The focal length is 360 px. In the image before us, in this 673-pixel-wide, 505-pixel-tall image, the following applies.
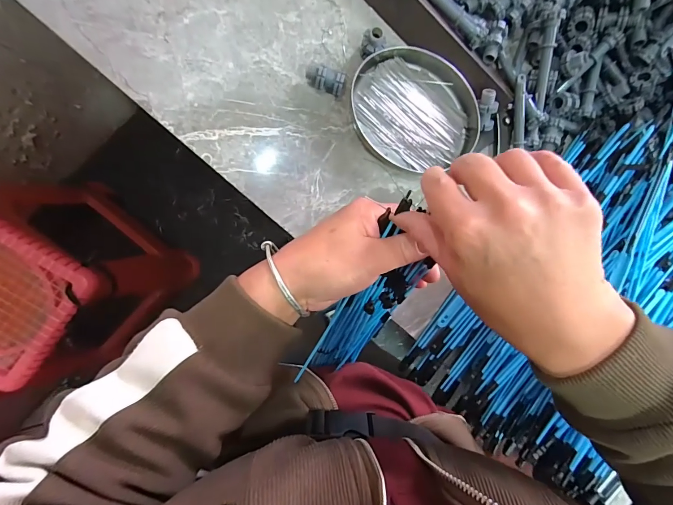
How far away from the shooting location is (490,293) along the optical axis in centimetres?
17.5

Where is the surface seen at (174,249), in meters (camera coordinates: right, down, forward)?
(-0.491, -0.008, 1.126)

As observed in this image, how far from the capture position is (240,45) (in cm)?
36.1

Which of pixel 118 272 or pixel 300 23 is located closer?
pixel 300 23

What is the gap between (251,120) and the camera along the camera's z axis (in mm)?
366

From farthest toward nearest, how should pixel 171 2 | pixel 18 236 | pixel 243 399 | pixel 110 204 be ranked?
pixel 110 204, pixel 18 236, pixel 171 2, pixel 243 399

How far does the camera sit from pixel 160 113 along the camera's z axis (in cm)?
35.9

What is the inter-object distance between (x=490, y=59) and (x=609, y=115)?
152 millimetres

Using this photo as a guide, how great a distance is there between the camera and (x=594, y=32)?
0.361m

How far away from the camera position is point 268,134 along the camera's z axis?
36.8 centimetres

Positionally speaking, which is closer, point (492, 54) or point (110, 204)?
point (492, 54)

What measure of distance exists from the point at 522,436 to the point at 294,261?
0.329 m

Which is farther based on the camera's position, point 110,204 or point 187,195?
point 187,195

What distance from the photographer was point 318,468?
0.627 feet

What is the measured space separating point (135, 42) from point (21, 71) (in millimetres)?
607

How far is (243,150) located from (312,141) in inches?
2.75

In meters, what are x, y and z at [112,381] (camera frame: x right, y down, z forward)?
(-0.133, 0.077, 0.221)

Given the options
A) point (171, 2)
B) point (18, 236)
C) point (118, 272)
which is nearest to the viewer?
point (171, 2)

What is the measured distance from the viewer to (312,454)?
8.18 inches

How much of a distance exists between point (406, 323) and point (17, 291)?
2.191 feet

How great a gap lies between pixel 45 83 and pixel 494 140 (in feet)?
3.053

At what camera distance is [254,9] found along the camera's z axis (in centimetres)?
36.2

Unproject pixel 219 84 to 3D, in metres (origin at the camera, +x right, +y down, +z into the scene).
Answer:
(-0.115, -0.167, 0.362)
